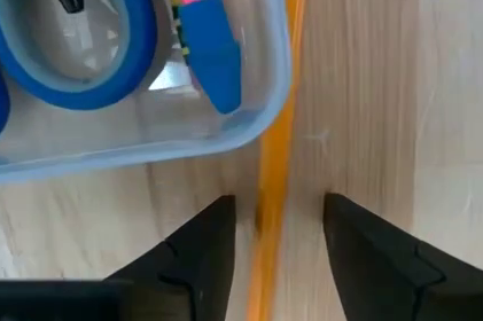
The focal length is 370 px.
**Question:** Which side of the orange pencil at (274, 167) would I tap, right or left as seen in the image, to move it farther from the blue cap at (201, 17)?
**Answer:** left

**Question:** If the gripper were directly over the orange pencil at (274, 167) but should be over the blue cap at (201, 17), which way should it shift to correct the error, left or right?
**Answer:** left

